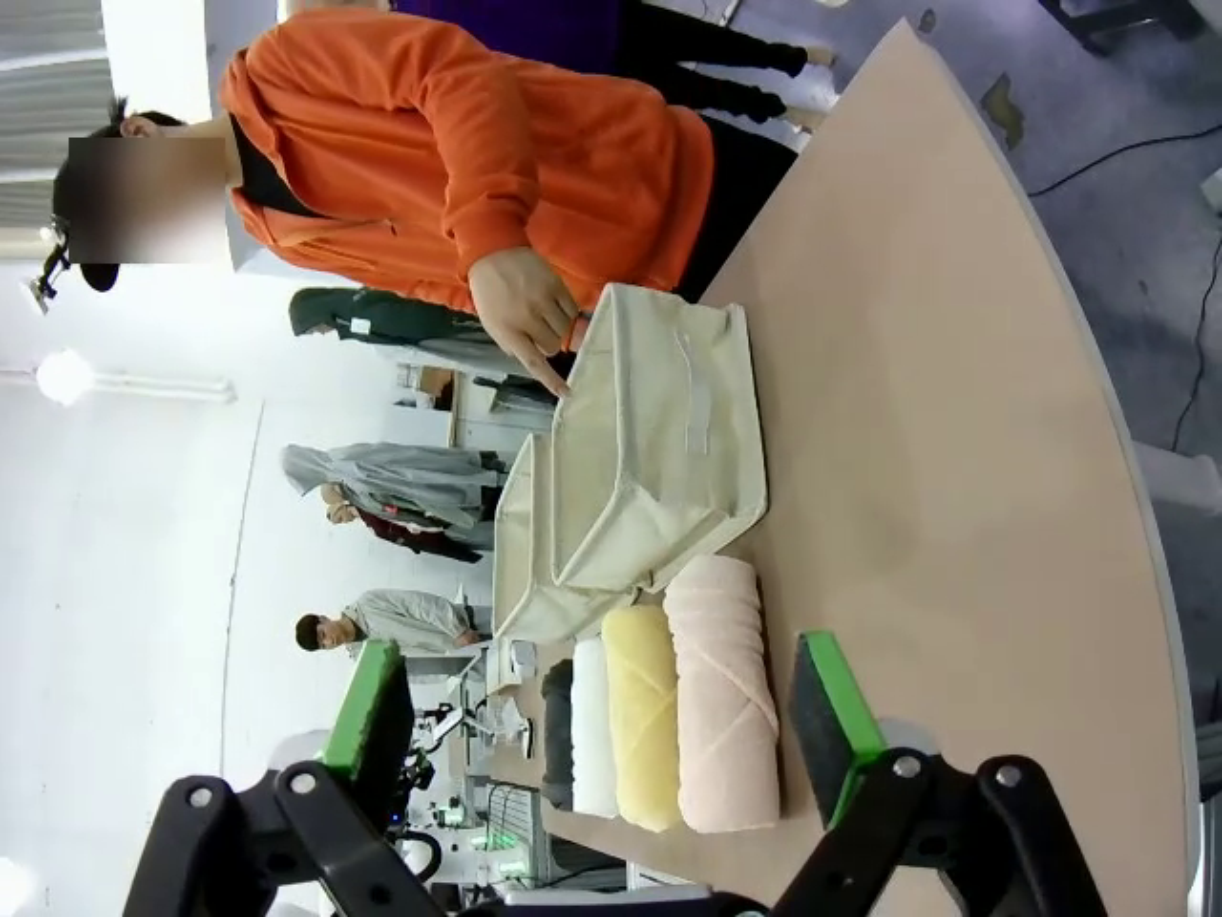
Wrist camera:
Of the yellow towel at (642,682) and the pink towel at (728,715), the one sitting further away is the yellow towel.
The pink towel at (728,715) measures 3 inches across.
